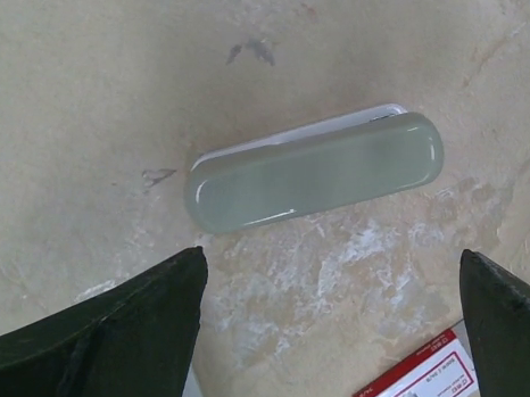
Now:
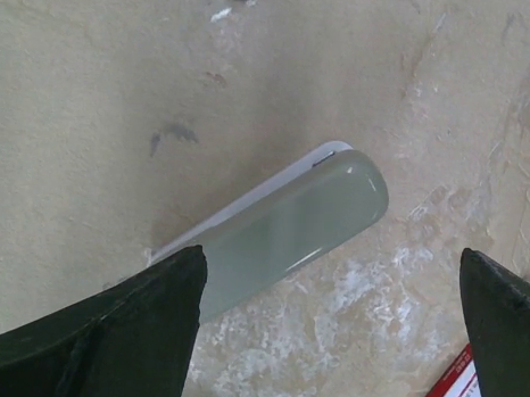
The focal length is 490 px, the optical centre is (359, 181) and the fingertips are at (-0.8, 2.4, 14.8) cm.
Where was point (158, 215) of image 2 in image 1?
[215, 121]
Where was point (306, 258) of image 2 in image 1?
[337, 204]
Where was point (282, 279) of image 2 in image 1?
[305, 216]
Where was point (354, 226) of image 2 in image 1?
[396, 184]
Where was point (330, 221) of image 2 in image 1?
[378, 171]
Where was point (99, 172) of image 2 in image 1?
[175, 62]
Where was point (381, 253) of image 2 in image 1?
[400, 221]
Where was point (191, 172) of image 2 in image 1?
[258, 91]
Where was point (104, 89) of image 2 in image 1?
out of view
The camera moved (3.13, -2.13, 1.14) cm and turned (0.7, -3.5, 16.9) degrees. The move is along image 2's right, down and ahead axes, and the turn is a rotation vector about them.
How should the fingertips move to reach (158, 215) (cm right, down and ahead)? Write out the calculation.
Same point in image 1: (215, 121)
Lens distortion: small
Without the rotation = (215, 121) rotated by (-0.7, 3.5, -16.9) degrees = (237, 167)
Disparity in x = 237 - 158 = 79 px
Pixels from centre = 237 - 359 = -122 px
Depth = (focal length * move right - pixels from centre * move ahead) / disparity = (490 * 3.13 - (-122) * 1.14) / 79 = (1533.7 - (-139.08)) / 79 = 1672.78 / 79 = 21.2 cm
Right of the camera = (x - centre x) * depth / focal length = (158 - 359) * 21.2 / 490 = -8.7 cm
Down from the camera = (y - centre y) * depth / focal length = (215 - 181) * 21.2 / 490 = 1.5 cm
From the fingertips = (right, down, depth) - fingertips = (-8.7, 1.5, 21.2) - (-0.8, 2.4, 14.8) = (-7.9, -0.9, 6.4) cm
Between the fingers? no
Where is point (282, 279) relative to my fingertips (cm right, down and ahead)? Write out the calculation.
Same point in image 1: (305, 216)
Lens distortion: small
Without the rotation = (305, 216) rotated by (-0.7, 3.5, -16.9) degrees = (348, 232)
Disparity in x = 348 - 282 = 66 px
Pixels from centre = 348 - 359 = -11 px
Depth = (focal length * move right - pixels from centre * move ahead) / disparity = (490 * 3.13 - (-11) * 1.14) / 66 = (1533.7 - (-12.54)) / 66 = 1546.24 / 66 = 23.4 cm
Right of the camera = (x - centre x) * depth / focal length = (282 - 359) * 23.4 / 490 = -3.7 cm
Down from the camera = (y - centre y) * depth / focal length = (279 - 181) * 23.4 / 490 = 4.7 cm
From the fingertips = (right, down, depth) - fingertips = (-3.7, 4.7, 23.4) - (-0.8, 2.4, 14.8) = (-2.9, 2.3, 8.6) cm
Between the fingers? no
